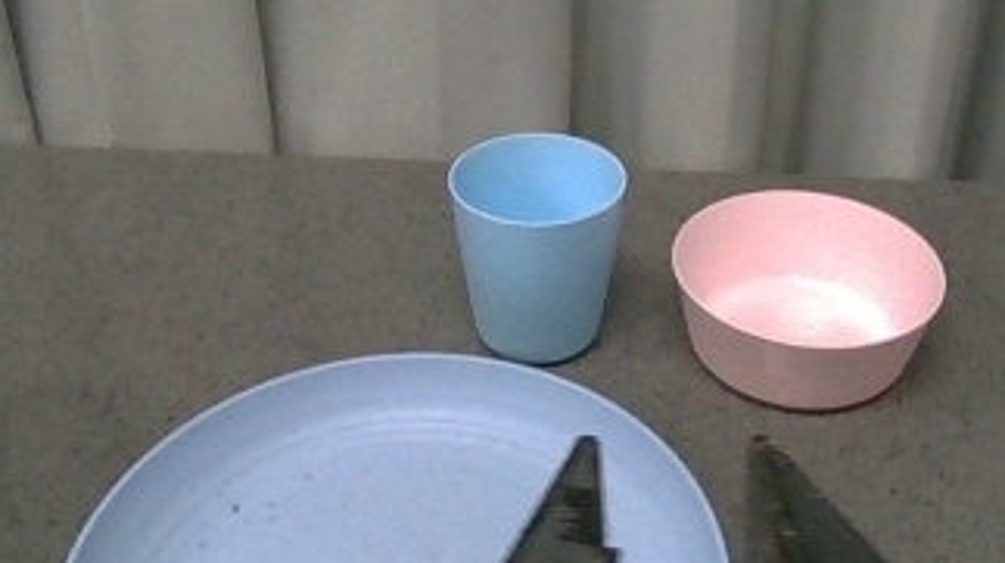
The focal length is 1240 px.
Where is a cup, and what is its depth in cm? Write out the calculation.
Pixel: (536, 197)
Edges: (462, 248), (614, 248)
Size in pixels = 614 − 462 = 152 px
Actual size ≈ 6.5 cm
Depth = focal length × actual size / size in pixels = 1240 × 6.5 / 152 = 53.0 cm
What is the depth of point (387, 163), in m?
0.716
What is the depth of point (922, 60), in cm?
68.4
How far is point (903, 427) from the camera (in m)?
0.521
